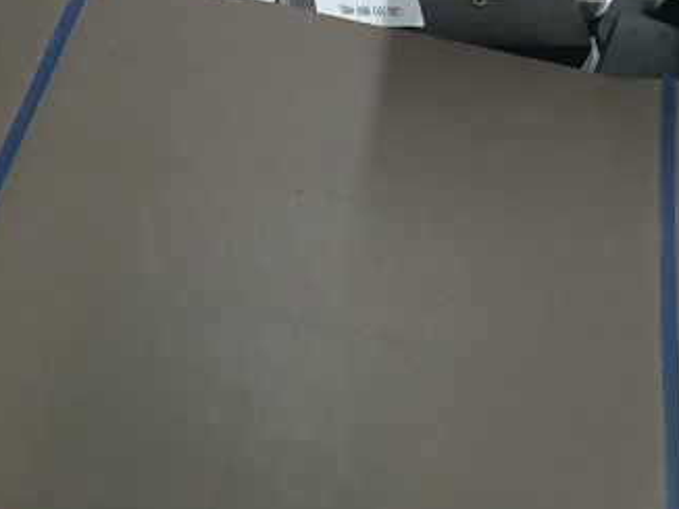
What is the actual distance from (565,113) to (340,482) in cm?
31.1

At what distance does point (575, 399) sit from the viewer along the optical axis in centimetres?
53.5

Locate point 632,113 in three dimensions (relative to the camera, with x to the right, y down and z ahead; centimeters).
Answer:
(19.4, -9.2, 67.1)

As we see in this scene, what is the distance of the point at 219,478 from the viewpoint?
1.545 ft

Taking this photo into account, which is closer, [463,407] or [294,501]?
[294,501]

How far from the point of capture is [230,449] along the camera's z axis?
0.481m

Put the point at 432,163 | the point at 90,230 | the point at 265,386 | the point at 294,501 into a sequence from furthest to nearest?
the point at 432,163 → the point at 90,230 → the point at 265,386 → the point at 294,501

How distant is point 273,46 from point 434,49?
110 mm

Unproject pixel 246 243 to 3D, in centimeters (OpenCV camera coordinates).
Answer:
(-5.4, -0.7, 55.6)

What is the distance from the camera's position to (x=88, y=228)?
543 millimetres

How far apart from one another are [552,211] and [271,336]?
0.201m

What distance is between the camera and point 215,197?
0.571m

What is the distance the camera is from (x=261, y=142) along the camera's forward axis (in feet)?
1.970

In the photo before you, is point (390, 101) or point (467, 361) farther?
point (390, 101)

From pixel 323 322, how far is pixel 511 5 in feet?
1.161

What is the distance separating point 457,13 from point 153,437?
0.427 meters

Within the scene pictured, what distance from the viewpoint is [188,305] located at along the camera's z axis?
0.526 m

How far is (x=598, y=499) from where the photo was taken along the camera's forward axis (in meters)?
0.504

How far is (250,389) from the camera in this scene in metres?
0.503

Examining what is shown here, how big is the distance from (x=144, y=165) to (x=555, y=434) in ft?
0.922

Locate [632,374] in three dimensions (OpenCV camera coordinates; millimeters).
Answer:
(163, 68, 552)

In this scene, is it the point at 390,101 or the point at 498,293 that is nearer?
the point at 498,293

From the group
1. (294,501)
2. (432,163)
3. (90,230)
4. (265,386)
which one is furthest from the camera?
(432,163)
